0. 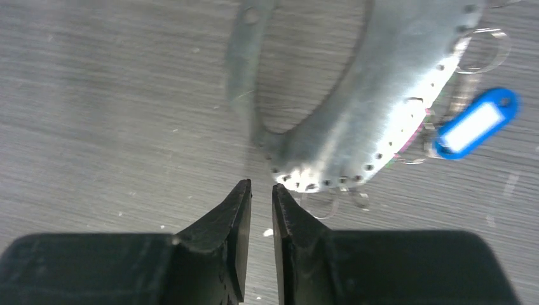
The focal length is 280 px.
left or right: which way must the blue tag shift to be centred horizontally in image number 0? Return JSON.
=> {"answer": "left"}
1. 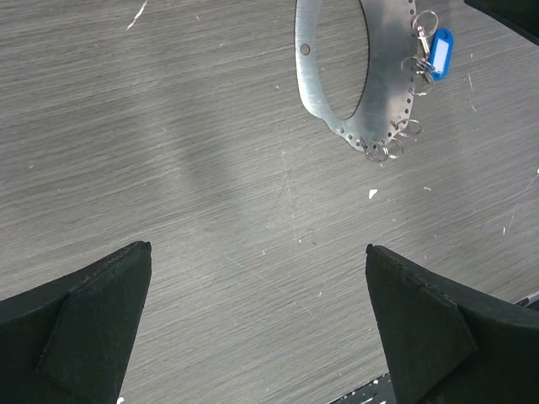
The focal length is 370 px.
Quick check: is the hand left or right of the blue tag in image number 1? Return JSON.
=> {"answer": "left"}
